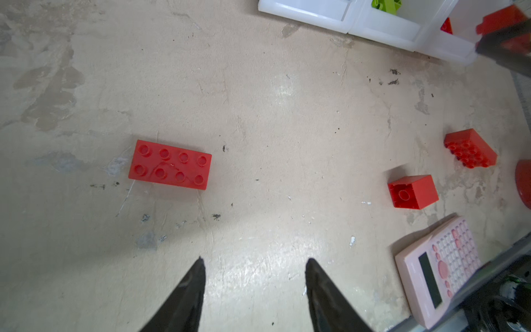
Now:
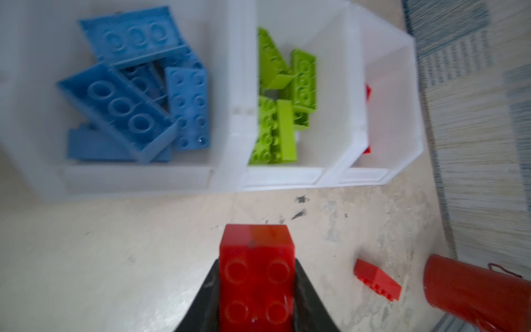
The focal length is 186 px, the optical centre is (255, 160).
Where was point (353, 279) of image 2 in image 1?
[444, 149]
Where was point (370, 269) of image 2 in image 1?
[462, 135]
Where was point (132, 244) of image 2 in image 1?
[288, 66]
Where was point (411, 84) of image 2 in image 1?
out of view
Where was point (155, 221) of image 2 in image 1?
[300, 56]
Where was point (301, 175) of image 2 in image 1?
[404, 26]
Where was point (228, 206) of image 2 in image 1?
[343, 60]
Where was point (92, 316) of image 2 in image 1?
[271, 103]
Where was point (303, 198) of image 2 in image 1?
[395, 71]
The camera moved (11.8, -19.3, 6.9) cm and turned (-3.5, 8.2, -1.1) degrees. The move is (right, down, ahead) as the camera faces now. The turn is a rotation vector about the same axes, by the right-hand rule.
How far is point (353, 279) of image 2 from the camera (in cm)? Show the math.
Match in image 1: (444, 149)
Lens distortion: small, but non-square pixels can throw off triangulation
Estimated depth ~ 27.3 cm
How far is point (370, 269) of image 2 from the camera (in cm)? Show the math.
Match in image 1: (462, 135)
Lens distortion: small, but non-square pixels can throw off triangulation
Estimated depth ~ 25.8 cm
